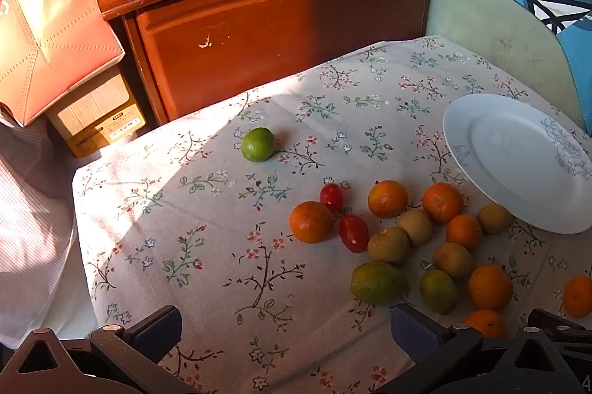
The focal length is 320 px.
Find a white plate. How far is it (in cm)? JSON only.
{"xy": [519, 156], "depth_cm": 27.4}
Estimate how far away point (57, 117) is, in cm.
35.2
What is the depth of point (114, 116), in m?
0.43
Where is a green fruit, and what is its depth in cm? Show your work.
Position in the image: (259, 142)
Edges: (257, 127), (257, 161)
Span in pixels = 161 - 127 = 34 px
Real span: about 3.1 cm
Depth = focal length * real span / span in pixels = 320 * 3.1 / 34 = 29.2 cm
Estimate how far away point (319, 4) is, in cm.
32.9
